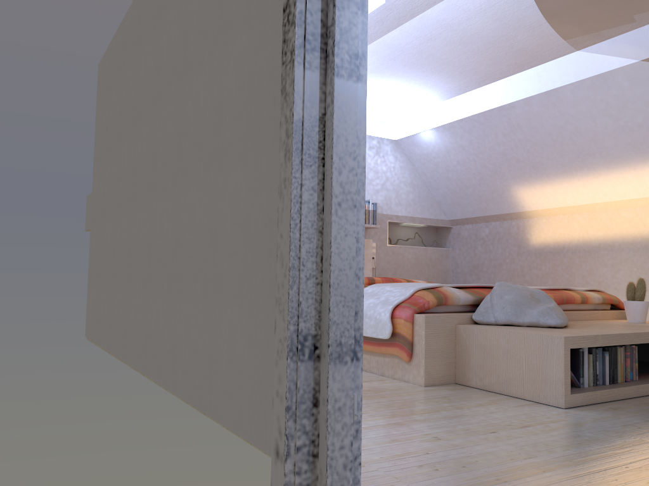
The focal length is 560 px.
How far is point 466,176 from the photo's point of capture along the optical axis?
6.29m

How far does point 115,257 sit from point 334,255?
2.98 meters

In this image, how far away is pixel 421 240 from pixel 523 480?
5.78m

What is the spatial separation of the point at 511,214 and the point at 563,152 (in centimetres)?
117

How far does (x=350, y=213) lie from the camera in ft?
4.36

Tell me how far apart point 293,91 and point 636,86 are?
4008mm

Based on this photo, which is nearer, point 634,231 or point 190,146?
point 190,146

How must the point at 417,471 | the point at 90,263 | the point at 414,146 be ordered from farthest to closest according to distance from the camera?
the point at 414,146, the point at 90,263, the point at 417,471

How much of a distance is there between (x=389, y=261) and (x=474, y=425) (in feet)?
14.8

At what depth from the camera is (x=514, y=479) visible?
4.93 feet

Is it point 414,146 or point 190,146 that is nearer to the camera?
point 190,146

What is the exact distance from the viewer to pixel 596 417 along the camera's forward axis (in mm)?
2230

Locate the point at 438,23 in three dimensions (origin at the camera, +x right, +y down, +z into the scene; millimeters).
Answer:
(815, -1578, 4028)

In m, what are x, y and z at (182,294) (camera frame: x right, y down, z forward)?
(-0.64, 0.23, 2.53)

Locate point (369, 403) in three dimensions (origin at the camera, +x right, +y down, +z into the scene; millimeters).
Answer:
(194, 688, 2408)

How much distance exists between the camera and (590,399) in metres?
2.47

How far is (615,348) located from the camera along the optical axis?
270 centimetres

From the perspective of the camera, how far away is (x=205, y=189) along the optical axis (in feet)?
7.66

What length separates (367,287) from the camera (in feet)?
11.3

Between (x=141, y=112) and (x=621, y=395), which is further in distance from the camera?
(x=141, y=112)

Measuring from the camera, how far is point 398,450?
5.73ft

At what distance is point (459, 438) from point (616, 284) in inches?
158

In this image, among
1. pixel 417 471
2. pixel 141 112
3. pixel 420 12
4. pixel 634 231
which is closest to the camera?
pixel 417 471
